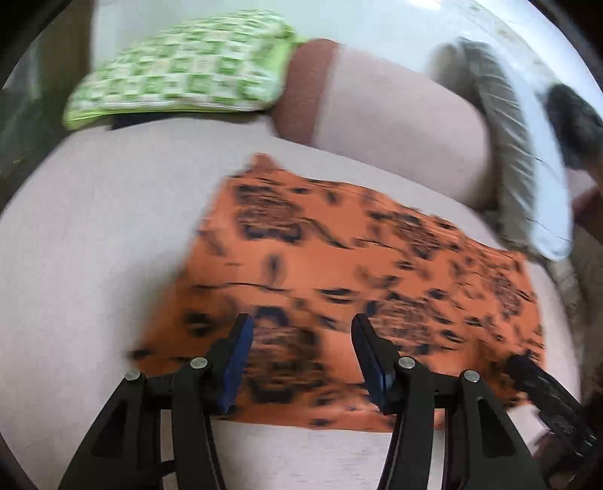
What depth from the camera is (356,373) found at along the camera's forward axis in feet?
0.445

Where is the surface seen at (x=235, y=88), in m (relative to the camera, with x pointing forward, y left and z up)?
(0.292, 0.105, 0.274)

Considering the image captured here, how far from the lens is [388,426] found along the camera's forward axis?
0.124 metres

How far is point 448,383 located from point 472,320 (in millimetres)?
189

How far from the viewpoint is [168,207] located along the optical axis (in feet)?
0.714

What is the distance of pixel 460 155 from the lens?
1.243 feet

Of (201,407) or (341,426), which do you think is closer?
(201,407)

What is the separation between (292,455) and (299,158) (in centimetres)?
36.6

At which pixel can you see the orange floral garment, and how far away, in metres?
(338, 287), 0.176 metres

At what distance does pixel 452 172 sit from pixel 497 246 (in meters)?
0.191

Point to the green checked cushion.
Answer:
[181, 68]

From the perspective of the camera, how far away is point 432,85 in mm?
346

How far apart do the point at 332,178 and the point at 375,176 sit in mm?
97

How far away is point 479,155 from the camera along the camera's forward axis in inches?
14.36

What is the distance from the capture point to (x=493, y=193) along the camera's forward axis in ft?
1.323

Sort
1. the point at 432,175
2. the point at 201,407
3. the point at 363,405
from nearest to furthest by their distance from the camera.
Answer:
the point at 201,407
the point at 363,405
the point at 432,175

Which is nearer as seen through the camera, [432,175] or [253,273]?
[253,273]

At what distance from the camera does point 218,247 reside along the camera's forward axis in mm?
176

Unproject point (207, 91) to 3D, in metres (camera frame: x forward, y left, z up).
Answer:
(0.288, 0.153, 0.275)
